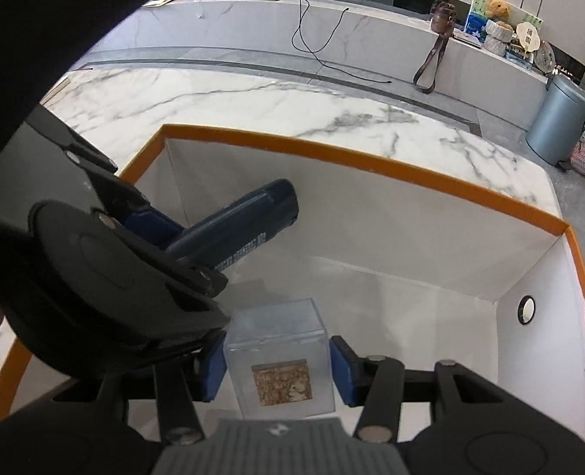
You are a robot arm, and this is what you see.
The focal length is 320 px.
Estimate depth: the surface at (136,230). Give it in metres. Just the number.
0.153

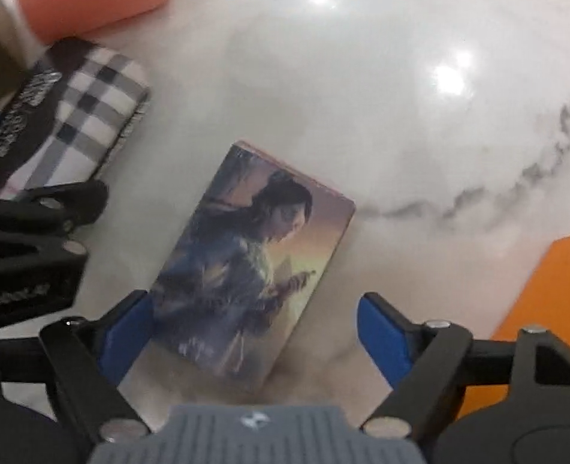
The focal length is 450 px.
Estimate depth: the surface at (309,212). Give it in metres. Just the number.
0.173

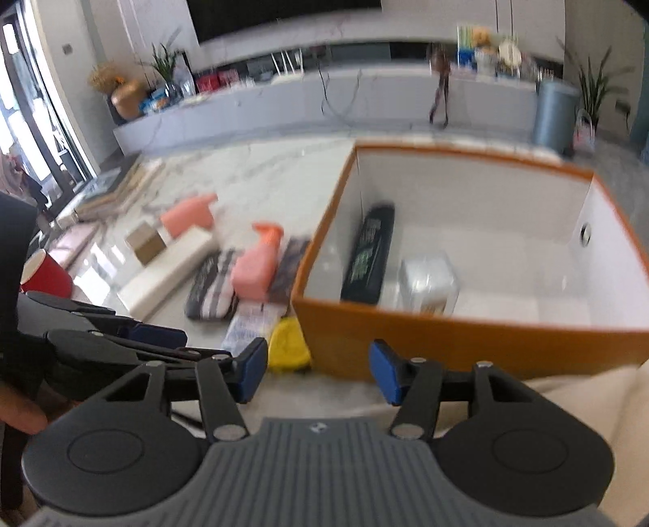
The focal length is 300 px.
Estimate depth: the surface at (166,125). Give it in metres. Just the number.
1.877

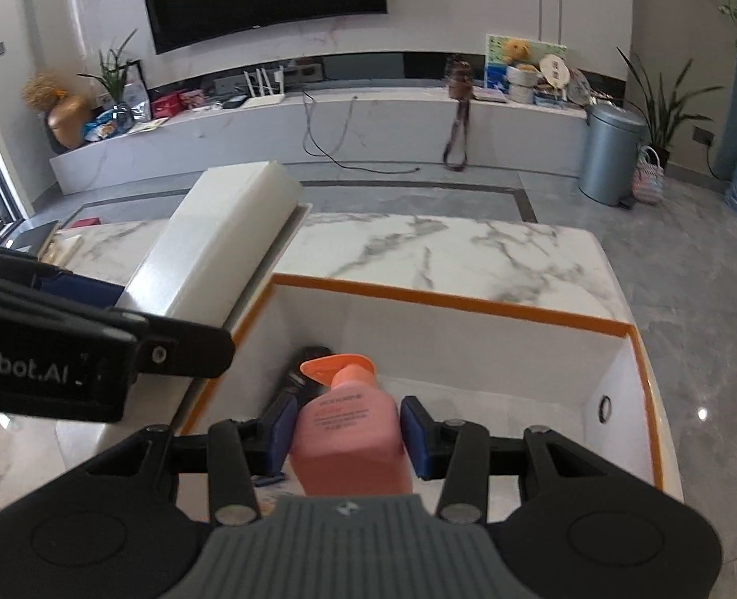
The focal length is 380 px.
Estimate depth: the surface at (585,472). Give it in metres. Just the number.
0.069

